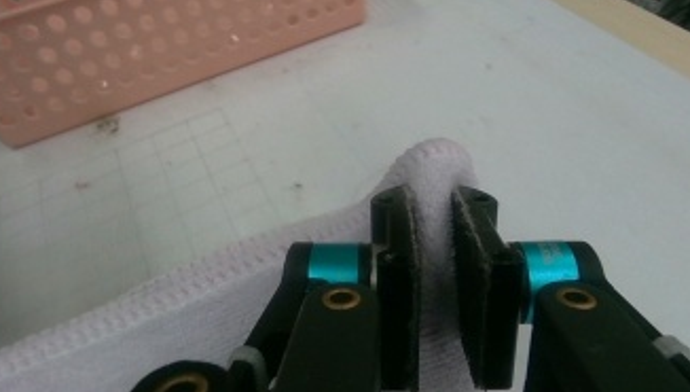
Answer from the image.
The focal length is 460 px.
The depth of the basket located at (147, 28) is 30.5 cm.
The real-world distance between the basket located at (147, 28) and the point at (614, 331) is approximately 32.0 cm.
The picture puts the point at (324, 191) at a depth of 26.0 cm.
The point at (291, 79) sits 33.4 cm from the camera.
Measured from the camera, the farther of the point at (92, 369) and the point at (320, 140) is the point at (320, 140).
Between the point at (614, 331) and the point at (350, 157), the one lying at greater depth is the point at (350, 157).
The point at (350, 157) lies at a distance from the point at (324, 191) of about 2.8 cm.
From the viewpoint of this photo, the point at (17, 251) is 26.8 cm away.
